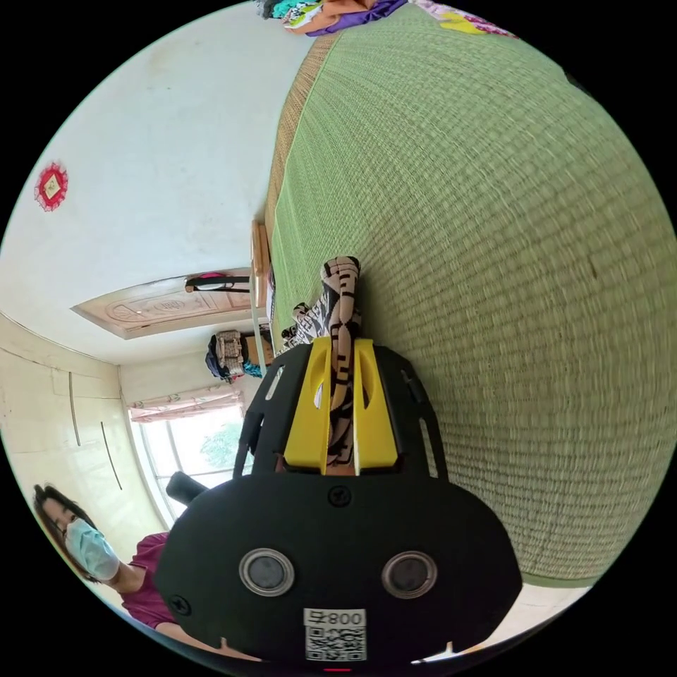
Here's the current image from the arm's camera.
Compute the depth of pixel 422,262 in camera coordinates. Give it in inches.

roughly 5.1in

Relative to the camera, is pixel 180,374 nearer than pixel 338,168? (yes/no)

no

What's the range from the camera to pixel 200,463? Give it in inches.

roughly 108.9in

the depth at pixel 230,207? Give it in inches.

roughly 30.6in

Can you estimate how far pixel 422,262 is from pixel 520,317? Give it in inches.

roughly 3.0in

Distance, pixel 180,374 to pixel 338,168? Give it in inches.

roughly 148.8in

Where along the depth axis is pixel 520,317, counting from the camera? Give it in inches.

roughly 3.0in

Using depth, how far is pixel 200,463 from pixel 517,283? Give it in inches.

roughly 174.7in

